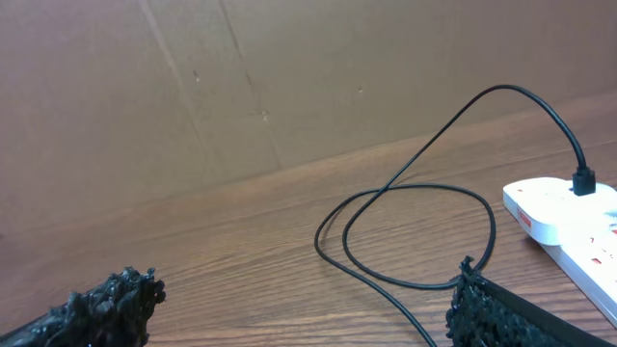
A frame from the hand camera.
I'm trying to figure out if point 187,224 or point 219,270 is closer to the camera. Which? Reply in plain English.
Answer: Looks like point 219,270.
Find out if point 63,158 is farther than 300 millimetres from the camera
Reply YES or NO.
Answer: YES
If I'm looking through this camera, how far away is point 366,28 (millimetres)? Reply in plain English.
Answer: 532 millimetres.
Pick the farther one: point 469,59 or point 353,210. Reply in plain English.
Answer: I think point 469,59.
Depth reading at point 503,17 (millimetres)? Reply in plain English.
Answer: Depth: 503 millimetres.
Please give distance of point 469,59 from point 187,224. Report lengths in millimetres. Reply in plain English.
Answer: Roughly 578 millimetres.
